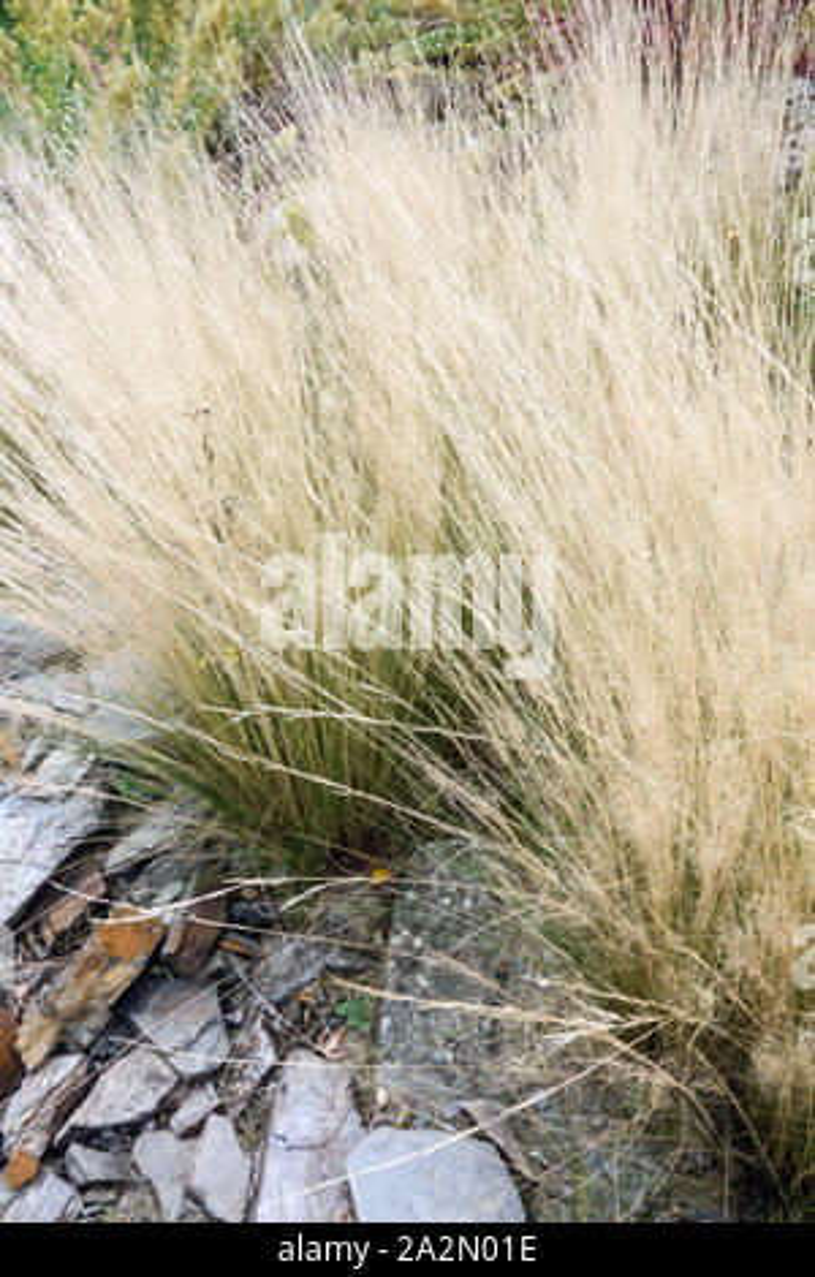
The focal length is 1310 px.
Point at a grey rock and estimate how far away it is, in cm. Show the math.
Location: (430, 1180)
Edges: (349, 1169), (517, 1194)
Span in the image = sqrt((517 - 349)**2 + (1194 - 1169)**2) = 170 px
Actual span ~ 15.0 cm
Distance from the camera = focal length * actual span / span in the image = 1310 * 15.0 / 170 = 115.6 cm
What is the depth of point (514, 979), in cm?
131.0
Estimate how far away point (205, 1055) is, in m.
1.331
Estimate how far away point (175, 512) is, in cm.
147.7
